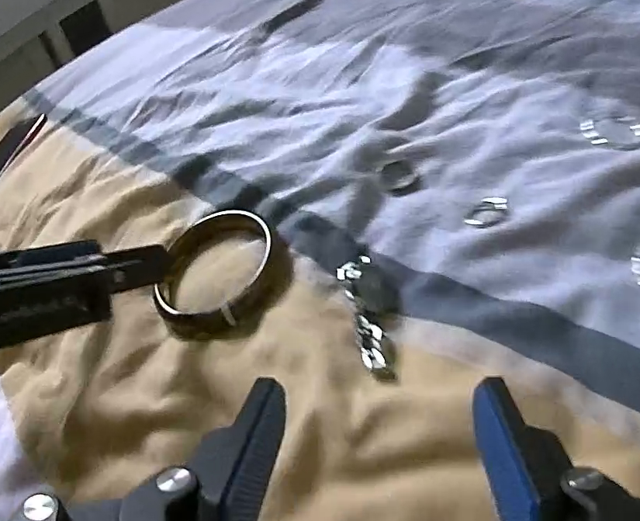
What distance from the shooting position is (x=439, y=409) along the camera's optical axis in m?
0.162

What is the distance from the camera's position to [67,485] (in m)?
0.184

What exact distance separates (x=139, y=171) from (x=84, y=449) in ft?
0.670

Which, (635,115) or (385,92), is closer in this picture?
(635,115)

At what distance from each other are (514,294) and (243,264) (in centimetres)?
13.2

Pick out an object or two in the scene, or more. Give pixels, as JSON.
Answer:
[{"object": "bangle", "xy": [216, 272]}, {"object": "silver chain", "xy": [367, 315]}]

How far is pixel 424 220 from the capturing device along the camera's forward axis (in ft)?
0.751

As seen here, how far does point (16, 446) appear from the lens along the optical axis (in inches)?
7.86

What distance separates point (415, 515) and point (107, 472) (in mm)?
137

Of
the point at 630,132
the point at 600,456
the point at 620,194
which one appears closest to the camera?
the point at 600,456

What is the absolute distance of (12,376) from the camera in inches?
9.69

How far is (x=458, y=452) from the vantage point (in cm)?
15.0

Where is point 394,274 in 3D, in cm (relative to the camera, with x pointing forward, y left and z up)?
(21.3, -3.3, -0.6)

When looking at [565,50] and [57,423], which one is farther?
[565,50]

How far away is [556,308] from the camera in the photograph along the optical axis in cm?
17.5

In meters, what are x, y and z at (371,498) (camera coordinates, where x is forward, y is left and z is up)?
(0.145, -0.016, -0.080)

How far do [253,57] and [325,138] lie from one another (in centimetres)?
18.8

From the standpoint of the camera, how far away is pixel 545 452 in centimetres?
7.5
